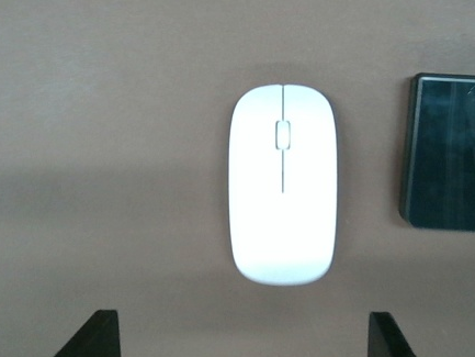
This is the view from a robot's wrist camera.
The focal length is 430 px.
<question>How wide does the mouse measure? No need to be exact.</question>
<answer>approx. 2 inches</answer>
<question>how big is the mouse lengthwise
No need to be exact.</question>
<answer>approx. 4 inches</answer>
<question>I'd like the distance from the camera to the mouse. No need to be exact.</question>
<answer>approx. 9 inches</answer>
